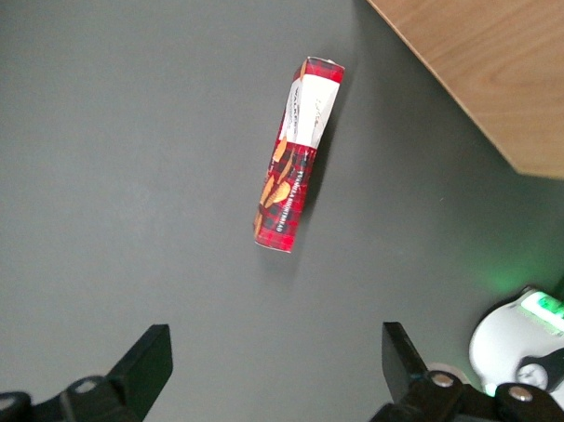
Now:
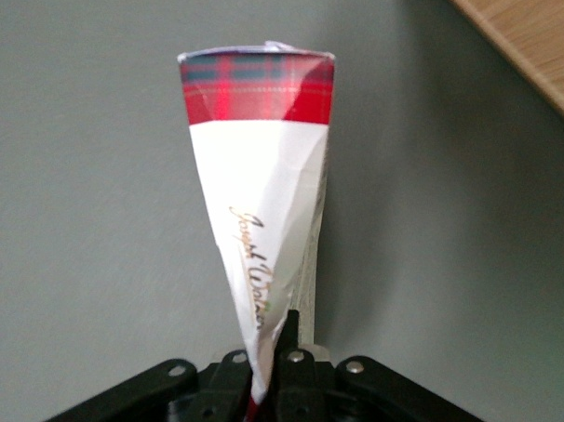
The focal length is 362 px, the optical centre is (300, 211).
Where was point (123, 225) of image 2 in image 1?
[199, 126]
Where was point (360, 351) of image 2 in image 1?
[326, 208]
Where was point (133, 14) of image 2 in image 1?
[213, 10]
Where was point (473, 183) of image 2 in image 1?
[391, 116]
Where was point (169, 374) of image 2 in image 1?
on the gripper
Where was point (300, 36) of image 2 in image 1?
[301, 29]
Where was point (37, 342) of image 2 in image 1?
[147, 191]
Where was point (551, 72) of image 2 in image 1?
[427, 57]
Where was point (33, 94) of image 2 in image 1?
[156, 50]
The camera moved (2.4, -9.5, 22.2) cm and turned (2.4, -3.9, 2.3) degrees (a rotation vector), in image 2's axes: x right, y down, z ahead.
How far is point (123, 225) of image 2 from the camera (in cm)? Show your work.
Match in image 1: (199, 126)
Lens distortion: small
With the camera's turn undone = (199, 126) rotated by (-2.4, 3.9, -2.3) degrees = (223, 147)
Parallax in x = 223 - 123 = 100 px
Pixels from centre = 223 - 300 = -77 px
Depth = (focal length * move right - pixels from centre * move ahead) / parallax = (362 * 2.4 - (-77) * 22.2) / 100 = (868.8 - (-1709.4)) / 100 = 2578.2 / 100 = 25.8 cm
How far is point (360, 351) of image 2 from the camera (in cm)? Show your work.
Match in image 1: (326, 208)
Lens distortion: small
With the camera's turn undone = (326, 208) rotated by (-2.4, 3.9, -2.3) degrees = (351, 222)
Parallax in y = 222 - 351 = -129 px
Pixels from centre = 222 - 211 = 11 px
Depth = (focal length * move down - pixels from centre * move ahead) / parallax = (362 * (-9.5) - 11 * 22.2) / (-129) = (-3439 - 244.2) / (-129) = -3683.2 / (-129) = 28.6 cm
